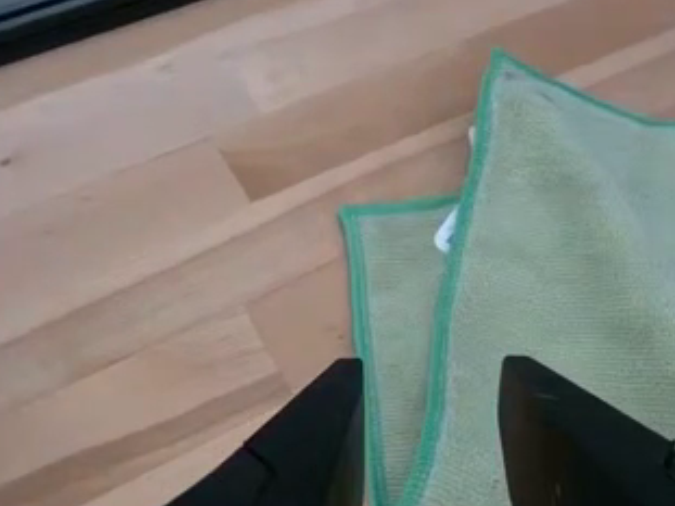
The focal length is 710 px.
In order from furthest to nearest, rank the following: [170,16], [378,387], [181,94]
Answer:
[170,16]
[181,94]
[378,387]

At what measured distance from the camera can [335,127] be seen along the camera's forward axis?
350 mm

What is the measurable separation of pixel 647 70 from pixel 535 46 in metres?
0.061

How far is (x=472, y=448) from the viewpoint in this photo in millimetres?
256

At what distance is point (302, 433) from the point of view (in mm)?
76

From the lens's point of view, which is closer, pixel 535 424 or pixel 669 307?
pixel 535 424

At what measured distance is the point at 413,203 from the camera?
32.3 cm

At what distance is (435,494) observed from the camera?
9.38 inches

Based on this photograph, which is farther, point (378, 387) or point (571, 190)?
point (571, 190)

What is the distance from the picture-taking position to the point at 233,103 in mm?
360

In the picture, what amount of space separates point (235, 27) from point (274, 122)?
0.076 m

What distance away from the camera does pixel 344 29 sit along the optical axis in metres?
0.391

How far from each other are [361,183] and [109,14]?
6.95 inches

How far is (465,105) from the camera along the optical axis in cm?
35.8

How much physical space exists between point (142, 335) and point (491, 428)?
14.4cm

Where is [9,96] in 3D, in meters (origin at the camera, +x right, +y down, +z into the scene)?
(-0.167, -0.079, 0.363)

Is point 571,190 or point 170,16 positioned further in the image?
point 170,16

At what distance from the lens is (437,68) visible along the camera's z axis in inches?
14.67

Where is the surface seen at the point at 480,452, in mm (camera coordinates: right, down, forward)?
(53, 74, 255)

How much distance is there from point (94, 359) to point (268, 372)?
7.0cm

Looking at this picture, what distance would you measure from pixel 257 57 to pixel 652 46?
21.5 centimetres

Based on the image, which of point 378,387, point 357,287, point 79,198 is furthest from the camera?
point 79,198

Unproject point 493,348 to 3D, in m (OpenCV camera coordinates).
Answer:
(0.063, 0.039, 0.281)
